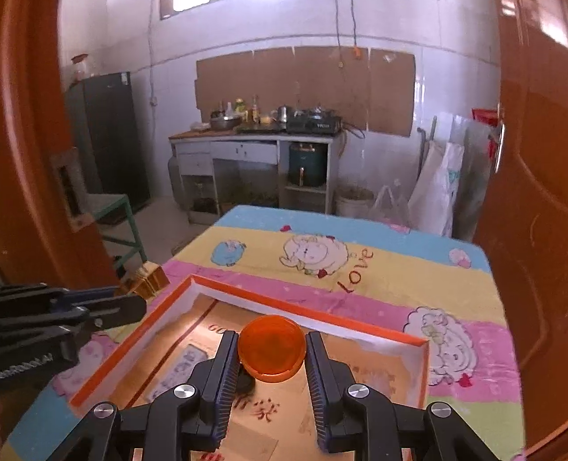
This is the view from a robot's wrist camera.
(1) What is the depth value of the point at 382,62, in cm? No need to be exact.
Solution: It's roughly 163 centimetres from the lens.
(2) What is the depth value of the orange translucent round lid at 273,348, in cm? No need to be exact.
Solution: It's roughly 11 centimetres from the lens.
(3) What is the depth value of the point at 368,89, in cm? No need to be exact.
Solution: It's roughly 176 centimetres from the lens.
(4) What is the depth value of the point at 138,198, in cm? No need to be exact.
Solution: It's roughly 267 centimetres from the lens.
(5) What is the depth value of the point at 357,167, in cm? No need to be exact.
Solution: It's roughly 202 centimetres from the lens.
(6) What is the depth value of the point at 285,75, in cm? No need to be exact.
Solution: It's roughly 191 centimetres from the lens.
